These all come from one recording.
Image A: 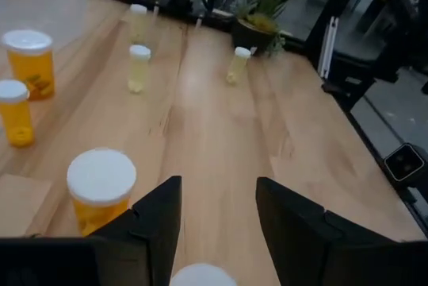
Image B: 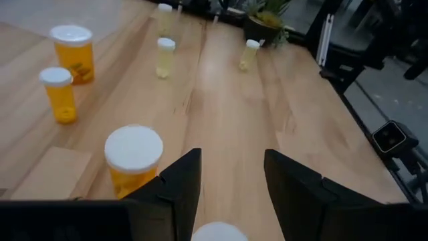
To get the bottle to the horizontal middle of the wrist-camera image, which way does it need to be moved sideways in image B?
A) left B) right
B
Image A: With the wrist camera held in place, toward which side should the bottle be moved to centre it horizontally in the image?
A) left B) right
B
